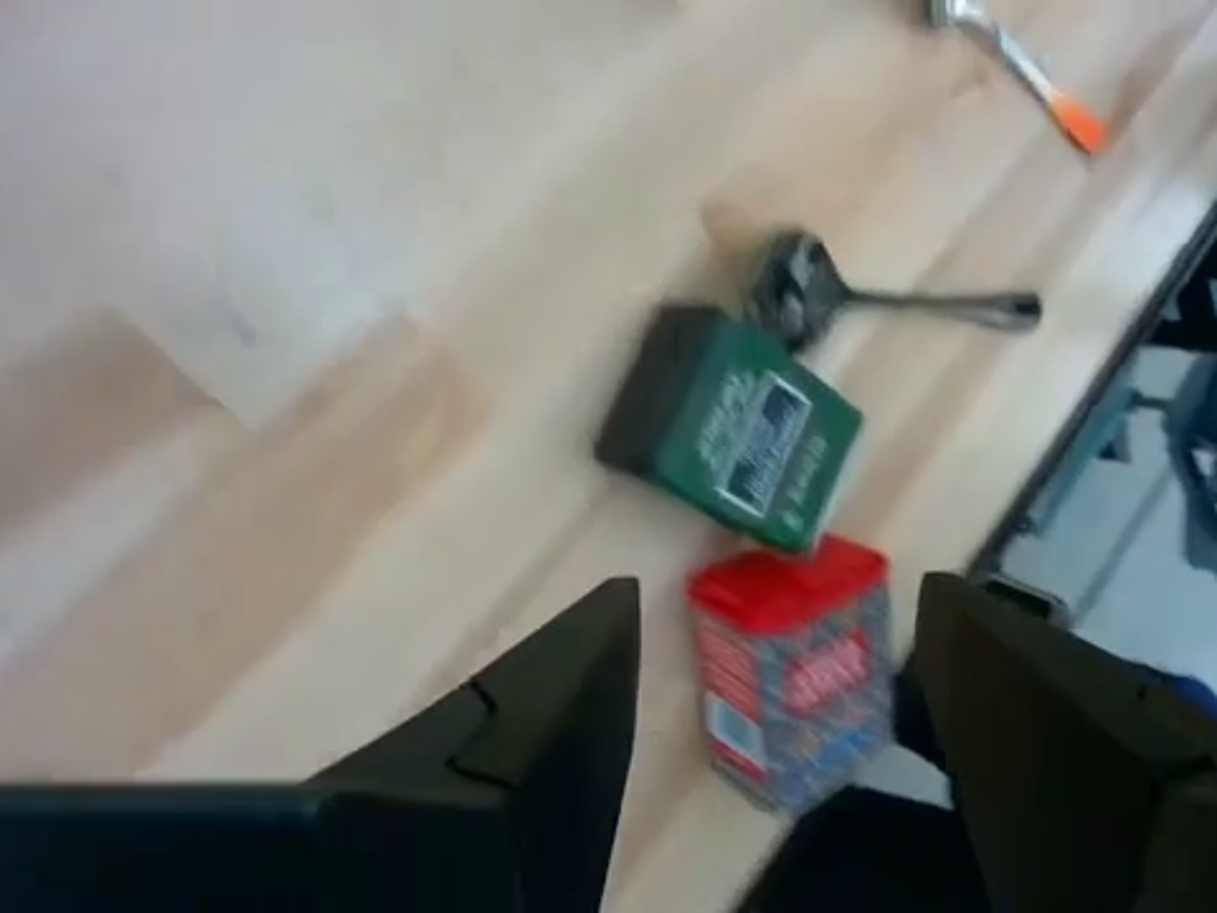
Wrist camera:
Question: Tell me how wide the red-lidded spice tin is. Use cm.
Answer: 7.1 centimetres

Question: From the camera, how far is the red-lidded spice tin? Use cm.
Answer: 27.6 centimetres

